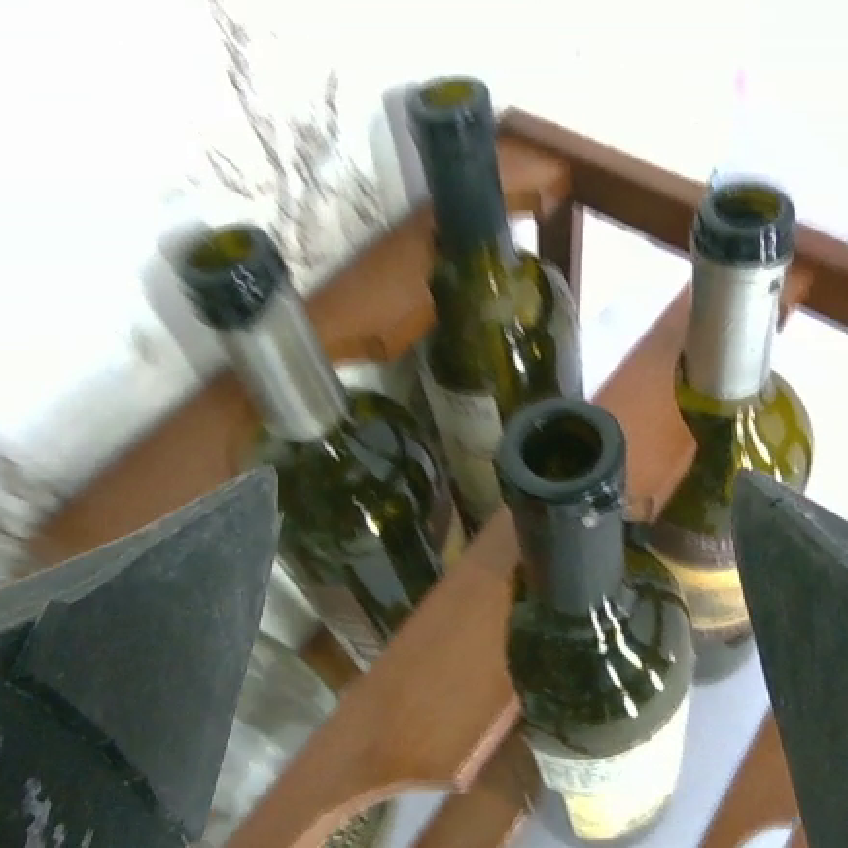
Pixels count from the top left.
Measured left/right from the fingertips, the wine rack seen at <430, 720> sits 0.8 in left.
Along the camera's viewing axis, the dark green wine bottle seen at <598, 644> is 8.5 in out.
Compared with the fingertips, the dark green wine bottle seen at <598, 644> sits off to the side by 1.0 in right.
